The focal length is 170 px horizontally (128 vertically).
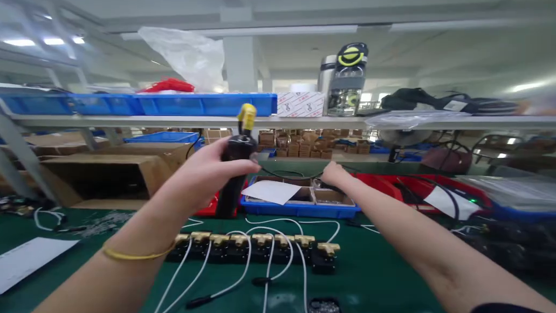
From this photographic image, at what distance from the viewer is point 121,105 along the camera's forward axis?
1.628 feet

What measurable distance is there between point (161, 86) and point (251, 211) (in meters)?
0.59

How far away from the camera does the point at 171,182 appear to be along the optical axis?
16.7 centimetres

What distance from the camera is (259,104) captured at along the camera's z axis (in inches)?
18.87

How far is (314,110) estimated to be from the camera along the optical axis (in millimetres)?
461

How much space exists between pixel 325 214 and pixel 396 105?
605 mm

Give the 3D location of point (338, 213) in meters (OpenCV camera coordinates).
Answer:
(0.217, 0.277, 0.614)

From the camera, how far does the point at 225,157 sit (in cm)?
20.8

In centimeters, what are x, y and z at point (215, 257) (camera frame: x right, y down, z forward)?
(-16.1, 34.4, 41.5)

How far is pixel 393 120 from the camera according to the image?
471mm

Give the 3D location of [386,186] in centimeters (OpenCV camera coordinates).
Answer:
(44.0, 16.7, 71.1)

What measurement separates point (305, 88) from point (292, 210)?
58.6 cm

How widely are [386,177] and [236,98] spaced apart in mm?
723

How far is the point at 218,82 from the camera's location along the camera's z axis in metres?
0.56

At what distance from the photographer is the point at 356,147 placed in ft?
13.47

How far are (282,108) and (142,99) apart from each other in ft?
1.35

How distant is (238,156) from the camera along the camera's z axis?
210 millimetres
